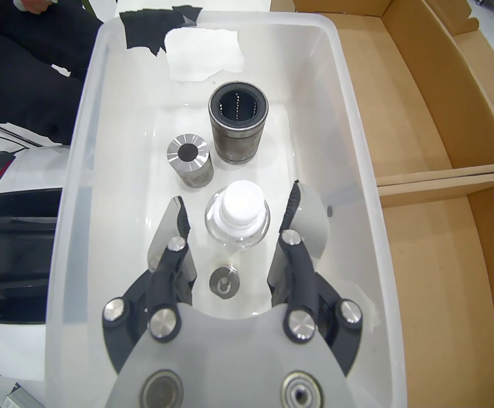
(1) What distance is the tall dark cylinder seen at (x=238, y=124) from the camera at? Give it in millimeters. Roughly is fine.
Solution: 151
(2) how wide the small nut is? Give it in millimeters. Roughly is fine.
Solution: 24
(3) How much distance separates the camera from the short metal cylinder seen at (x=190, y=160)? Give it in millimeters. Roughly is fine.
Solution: 163
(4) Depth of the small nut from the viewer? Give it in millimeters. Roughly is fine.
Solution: 140
